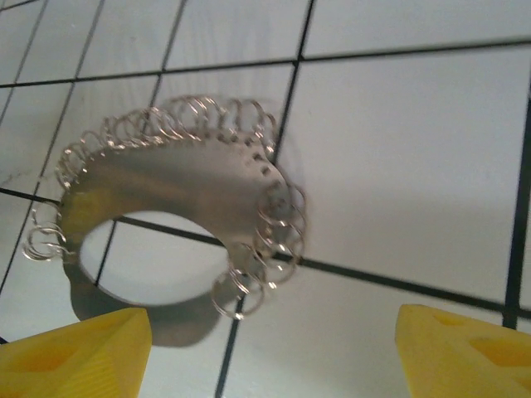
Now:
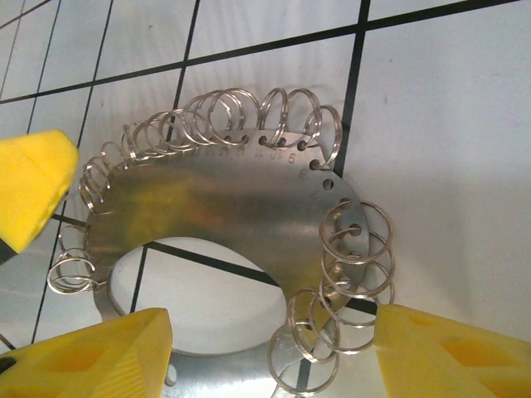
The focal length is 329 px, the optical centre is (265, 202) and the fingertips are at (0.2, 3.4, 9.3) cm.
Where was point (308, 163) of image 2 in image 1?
[252, 156]
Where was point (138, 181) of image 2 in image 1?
[113, 165]
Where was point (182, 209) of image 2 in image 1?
[151, 188]
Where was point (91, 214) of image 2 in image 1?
[66, 192]
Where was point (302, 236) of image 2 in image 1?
[244, 209]
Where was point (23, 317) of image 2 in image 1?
out of view
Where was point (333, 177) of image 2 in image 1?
[270, 166]
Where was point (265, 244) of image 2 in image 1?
[216, 215]
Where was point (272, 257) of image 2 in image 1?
[220, 225]
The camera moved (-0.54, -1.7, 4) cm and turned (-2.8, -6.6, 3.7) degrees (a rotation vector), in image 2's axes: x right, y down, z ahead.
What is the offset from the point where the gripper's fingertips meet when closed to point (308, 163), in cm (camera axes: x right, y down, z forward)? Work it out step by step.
In image 1: (252, 156)
Lens distortion: small
With the camera's turn undone = (252, 156) rotated by (2.8, 6.6, -3.7) degrees = (286, 139)
Disparity in y = 139 − 163 = -24 px
Pixels from centre = 139 − 202 = -63 px
Depth = (focal length × move down − pixels from centre × move ahead) ÷ disparity = (329 × (-1.7) − (-63) × 4) ÷ (-24) = (-559.3 − (-252)) ÷ (-24) = -307.3 ÷ (-24) = 12.8 cm
Right of the camera = (x − centre x) × depth ÷ focal length = (308 − 265) × 12.8 ÷ 329 = 1.7 cm
Down from the camera = (y − centre y) × depth ÷ focal length = (163 − 202) × 12.8 ÷ 329 = -1.5 cm
Offset = (right, down, depth) − fingertips = (1.7, -1.5, 12.8) − (0.2, 3.4, 9.3) = (1.5, -4.9, 3.5) cm
Between the fingers? no
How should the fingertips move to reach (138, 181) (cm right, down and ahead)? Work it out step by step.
In image 1: (113, 165)
Lens distortion: small
With the camera's turn undone = (113, 165) rotated by (2.8, 6.6, -3.7) degrees = (154, 159)
Disparity in y = 159 − 181 = -22 px
Pixels from centre = 159 − 202 = -43 px
Depth = (focal length × move down − pixels from centre × move ahead) ÷ disparity = (329 × (-1.7) − (-43) × 4) ÷ (-22) = (-559.3 − (-172)) ÷ (-22) = -387.3 ÷ (-22) = 17.6 cm
Right of the camera = (x − centre x) × depth ÷ focal length = (138 − 265) × 17.6 ÷ 329 = -6.8 cm
Down from the camera = (y − centre y) × depth ÷ focal length = (181 − 202) × 17.6 ÷ 329 = -1.1 cm
Offset = (right, down, depth) − fingertips = (-6.8, -1.1, 17.6) − (0.2, 3.4, 9.3) = (-7.0, -4.5, 8.3) cm
Between the fingers? no
